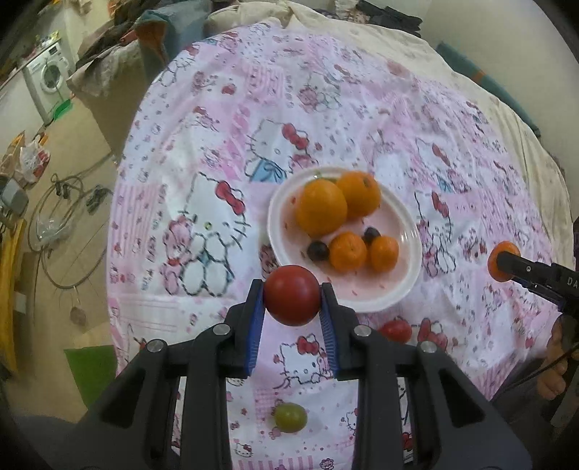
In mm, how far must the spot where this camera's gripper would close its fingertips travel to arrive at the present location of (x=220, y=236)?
112

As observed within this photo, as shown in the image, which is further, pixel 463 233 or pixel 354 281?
pixel 463 233

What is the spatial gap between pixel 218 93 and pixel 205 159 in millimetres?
175

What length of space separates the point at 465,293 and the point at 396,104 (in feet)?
1.424

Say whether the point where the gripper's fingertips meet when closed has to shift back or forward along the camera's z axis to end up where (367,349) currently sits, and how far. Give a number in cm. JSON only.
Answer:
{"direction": "back", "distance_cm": 6.4}

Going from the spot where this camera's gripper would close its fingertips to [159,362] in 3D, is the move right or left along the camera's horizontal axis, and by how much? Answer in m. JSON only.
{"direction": "left", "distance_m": 0.043}

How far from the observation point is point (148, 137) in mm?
268

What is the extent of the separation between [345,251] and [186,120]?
0.965ft

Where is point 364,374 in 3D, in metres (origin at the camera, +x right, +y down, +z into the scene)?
(0.024, 0.046, 0.058)

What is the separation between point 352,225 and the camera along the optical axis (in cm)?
28.3

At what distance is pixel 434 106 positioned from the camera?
1.531 ft

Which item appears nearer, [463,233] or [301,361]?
[301,361]

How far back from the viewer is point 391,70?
56.0 cm

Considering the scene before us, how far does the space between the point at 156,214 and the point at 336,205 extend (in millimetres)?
211

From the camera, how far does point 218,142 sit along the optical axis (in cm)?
28.2

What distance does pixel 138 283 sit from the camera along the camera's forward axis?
20.0 cm

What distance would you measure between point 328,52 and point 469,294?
0.675 m

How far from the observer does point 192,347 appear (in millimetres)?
65

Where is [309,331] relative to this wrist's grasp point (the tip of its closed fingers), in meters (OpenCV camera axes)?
(0.019, 0.067, 0.081)

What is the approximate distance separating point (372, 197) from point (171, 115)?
0.330 m

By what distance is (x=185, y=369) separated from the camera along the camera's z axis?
0.061 meters

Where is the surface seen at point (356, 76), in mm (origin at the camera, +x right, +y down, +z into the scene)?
(175, -413, 467)

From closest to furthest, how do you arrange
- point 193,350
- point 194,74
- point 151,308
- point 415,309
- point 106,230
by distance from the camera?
point 193,350 < point 151,308 < point 415,309 < point 194,74 < point 106,230

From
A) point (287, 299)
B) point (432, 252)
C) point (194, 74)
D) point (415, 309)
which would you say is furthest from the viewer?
point (194, 74)

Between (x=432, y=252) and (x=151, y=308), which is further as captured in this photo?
(x=432, y=252)

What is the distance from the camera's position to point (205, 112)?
0.966ft

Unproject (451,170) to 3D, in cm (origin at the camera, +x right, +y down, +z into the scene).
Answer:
(33.2, -12.7, 36.2)
